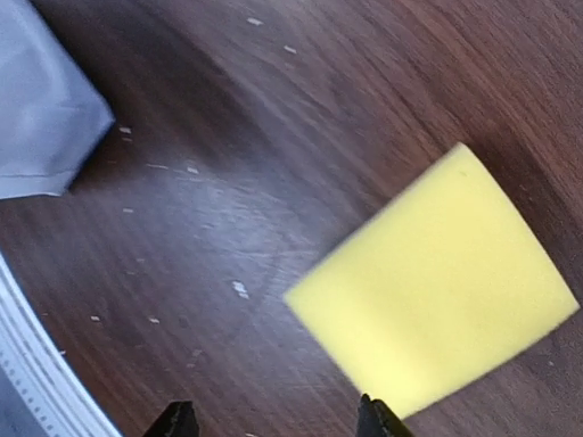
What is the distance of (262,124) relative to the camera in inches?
6.45

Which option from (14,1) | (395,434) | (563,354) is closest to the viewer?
(395,434)

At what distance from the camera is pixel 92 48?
0.19 m

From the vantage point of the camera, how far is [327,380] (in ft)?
0.58

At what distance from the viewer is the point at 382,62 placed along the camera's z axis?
0.14 metres

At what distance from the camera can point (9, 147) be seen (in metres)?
0.13

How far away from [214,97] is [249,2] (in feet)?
0.15

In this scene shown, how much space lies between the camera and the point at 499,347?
0.12m

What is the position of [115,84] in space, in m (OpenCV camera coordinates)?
(-0.096, -0.073, 0.188)

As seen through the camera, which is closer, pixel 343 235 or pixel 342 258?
pixel 342 258

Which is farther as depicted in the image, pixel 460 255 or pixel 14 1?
pixel 14 1

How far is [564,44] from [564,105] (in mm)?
24

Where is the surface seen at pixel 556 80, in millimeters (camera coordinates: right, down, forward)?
(103, -53, 119)

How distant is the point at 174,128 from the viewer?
0.587ft

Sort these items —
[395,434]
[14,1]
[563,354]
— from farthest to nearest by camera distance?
[14,1], [563,354], [395,434]

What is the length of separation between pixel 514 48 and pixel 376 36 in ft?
0.18

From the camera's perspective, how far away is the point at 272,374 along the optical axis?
0.613ft

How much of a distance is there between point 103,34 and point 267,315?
17.9 centimetres

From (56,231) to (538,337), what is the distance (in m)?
0.27

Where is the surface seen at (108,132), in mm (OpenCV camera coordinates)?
(-101, -48, 195)

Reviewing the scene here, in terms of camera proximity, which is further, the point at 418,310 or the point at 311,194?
the point at 311,194

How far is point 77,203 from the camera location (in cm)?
21.4

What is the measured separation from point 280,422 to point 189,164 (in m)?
0.14
